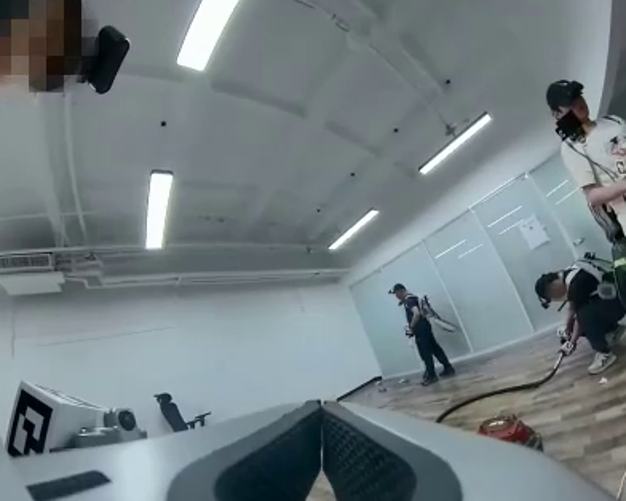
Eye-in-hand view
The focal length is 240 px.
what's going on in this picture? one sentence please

a tilted wide-angle view from a gripper shows a bright room with a wood-look floor, where one person crouches holding a dark hose while two others stand nearby.

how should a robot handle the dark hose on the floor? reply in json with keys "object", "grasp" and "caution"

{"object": "dark flexible hose", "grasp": "close the jaws gently around a free section of the hose", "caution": "someone is holding one end, so wait until they let go and don't yank it"}

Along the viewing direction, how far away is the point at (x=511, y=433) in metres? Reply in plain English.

0.61m or so.

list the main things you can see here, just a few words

people, ceiling lights, glass panels, black hose, red machine, office chair, gripper jaws

